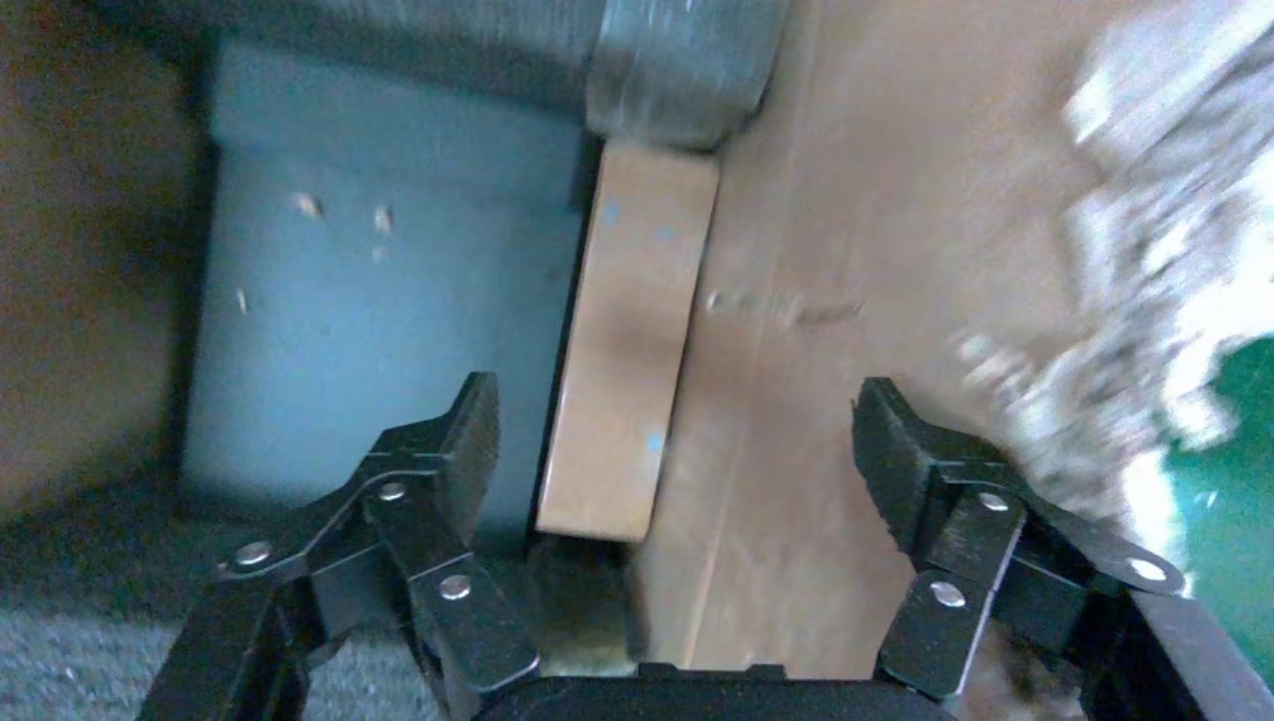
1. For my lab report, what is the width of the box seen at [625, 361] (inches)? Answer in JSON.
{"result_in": 2.0}
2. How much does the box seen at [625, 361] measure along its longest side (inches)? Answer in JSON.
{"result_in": 6.9}
